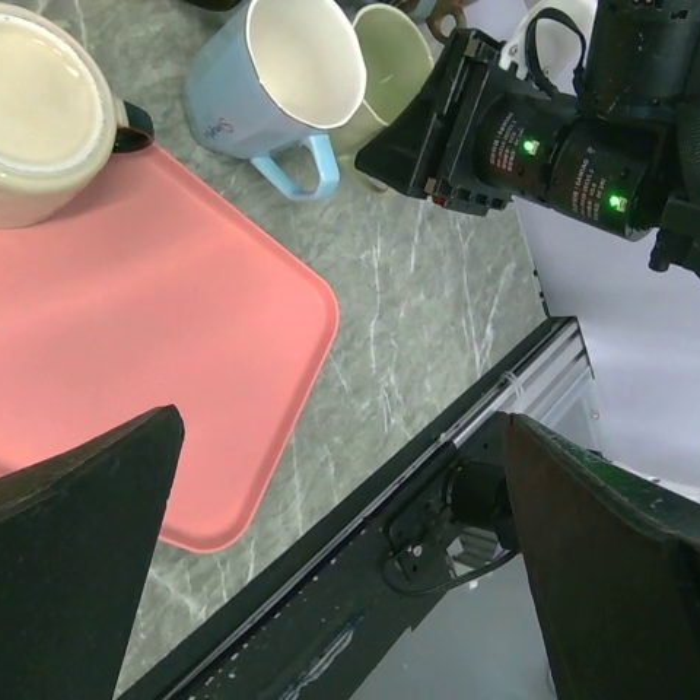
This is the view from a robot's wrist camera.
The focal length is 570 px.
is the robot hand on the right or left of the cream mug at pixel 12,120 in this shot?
right
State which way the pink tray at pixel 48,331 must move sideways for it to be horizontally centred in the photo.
right
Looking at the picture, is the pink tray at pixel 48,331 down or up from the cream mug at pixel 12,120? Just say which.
down
